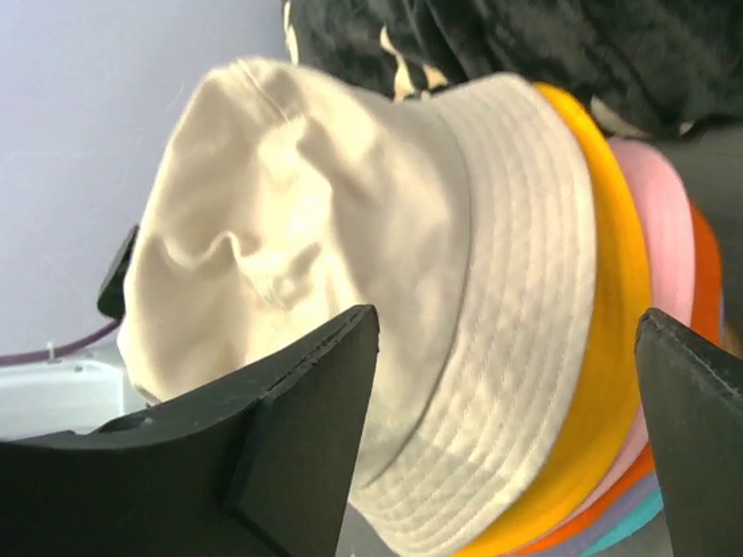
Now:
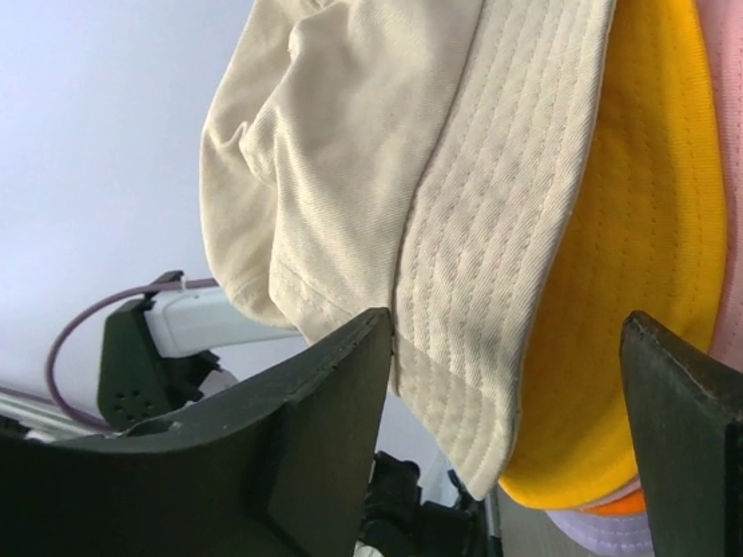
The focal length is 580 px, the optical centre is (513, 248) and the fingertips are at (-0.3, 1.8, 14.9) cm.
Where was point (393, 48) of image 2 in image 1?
[408, 195]
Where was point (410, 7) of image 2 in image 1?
[423, 163]
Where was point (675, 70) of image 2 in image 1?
[622, 240]
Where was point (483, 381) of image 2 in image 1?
[503, 465]
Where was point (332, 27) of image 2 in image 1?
[322, 153]
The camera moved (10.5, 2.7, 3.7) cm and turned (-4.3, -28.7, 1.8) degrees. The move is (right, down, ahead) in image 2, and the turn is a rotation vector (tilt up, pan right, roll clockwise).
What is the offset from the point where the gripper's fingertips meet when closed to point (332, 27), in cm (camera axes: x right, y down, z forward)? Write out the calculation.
Match in image 1: (322, 153)
Lens distortion: small
Corrected for the turn = (322, 153) rotated by (4.3, 28.7, -1.8) degrees = (616, 112)
Shift in x = 616 - 332 = 284 px
Pixels from centre = 616 - 513 = 103 px
Depth = (focal length · move right - pixels from centre · move ahead) / shift = (580 · 10.5 - 103 · 3.7) / 284 = (6090 - 381.1) / 284 = 5708.9 / 284 = 20.1 cm
Right of the camera = (x - centre x) · depth / focal length = (332 - 513) · 20.1 / 580 = -6.3 cm
Down from the camera = (y - centre y) · depth / focal length = (27 - 248) · 20.1 / 580 = -7.7 cm
From the fingertips = (right, down, depth) - fingertips = (-6.3, -7.7, 20.1) - (-0.3, 1.8, 14.9) = (-6.0, -9.5, 5.2) cm
Between the fingers? no
